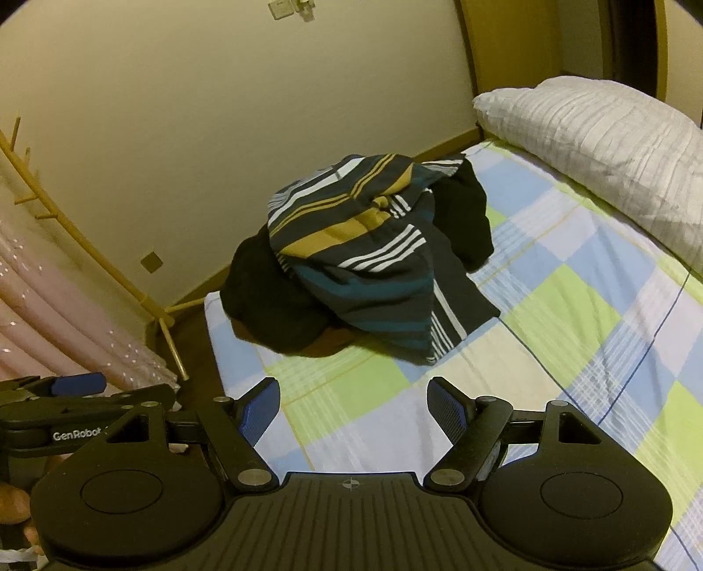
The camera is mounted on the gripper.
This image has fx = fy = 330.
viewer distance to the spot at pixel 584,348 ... 35 centimeters
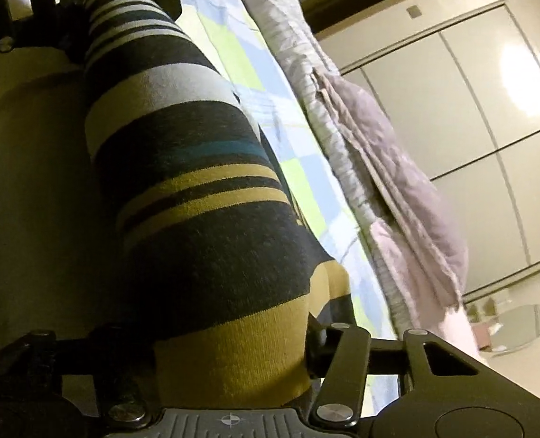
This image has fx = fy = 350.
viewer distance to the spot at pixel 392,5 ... 190 centimeters
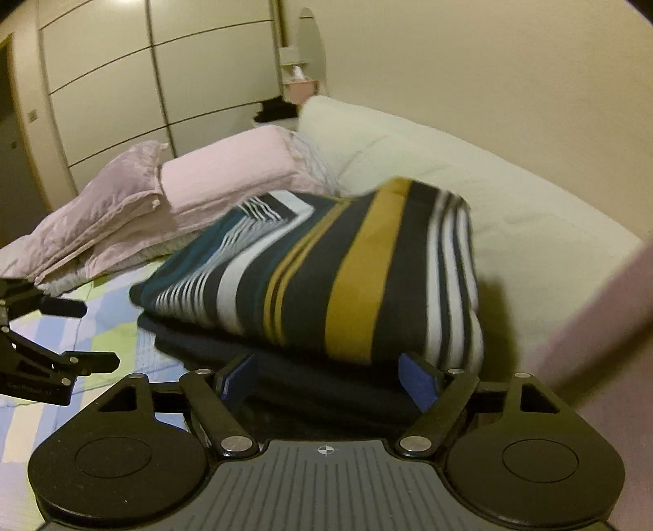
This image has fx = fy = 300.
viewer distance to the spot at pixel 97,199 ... 68 centimeters
